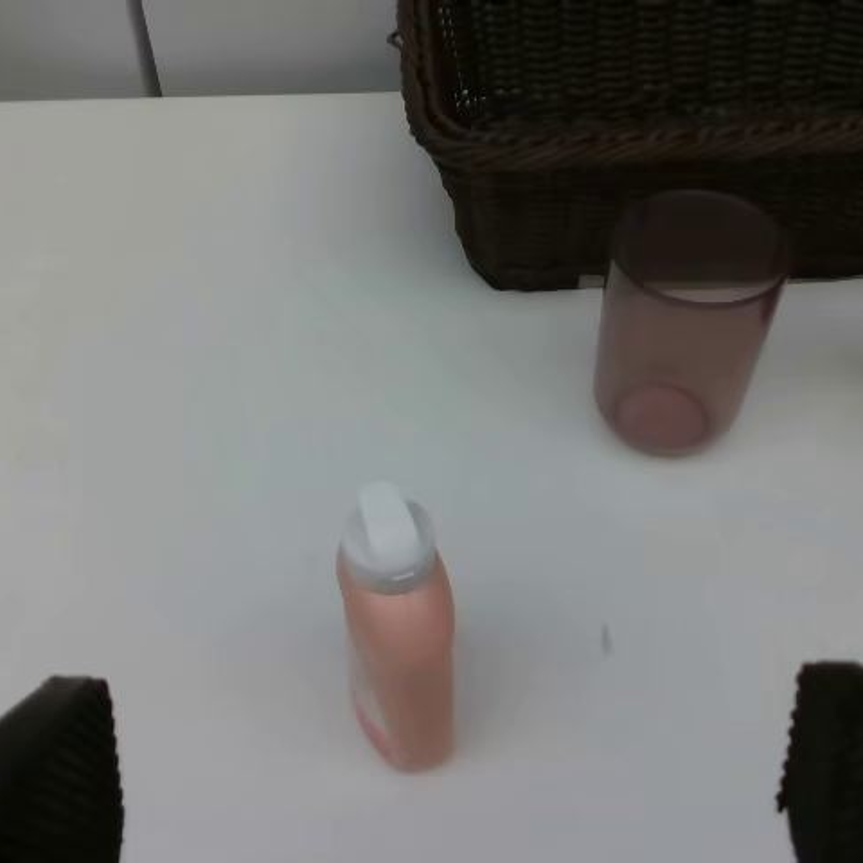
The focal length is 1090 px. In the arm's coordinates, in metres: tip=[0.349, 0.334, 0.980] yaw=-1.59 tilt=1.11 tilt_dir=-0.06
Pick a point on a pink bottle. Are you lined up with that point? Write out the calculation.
Pink bottle: at (400, 637)
Going straight down, the gripper lands: below the picture
Offset right in the picture ≈ 0.001 m
Offset up in the picture ≈ 0.105 m
Picture right, in the arm's axes = (cos(yaw), sin(yaw)) = (cos(-1.59), sin(-1.59)) = (-0.019, -1.000)
Picture up, in the arm's axes = (-sin(yaw), cos(yaw)) = (1.000, -0.019)
Move = offset right · picture right + offset up · picture up = 0.001 · (-0.019, -1.000) + 0.105 · (1.000, -0.019) = (0.105, -0.003) m
New position = tip + move = (0.349, 0.334) + (0.105, -0.003) = (0.454, 0.331) m
Distance to move = √(0.105² + (-0.003)²) = 0.105 m
Lined up (within 0.02 m)? 0.105 ≥ 0.02, so no
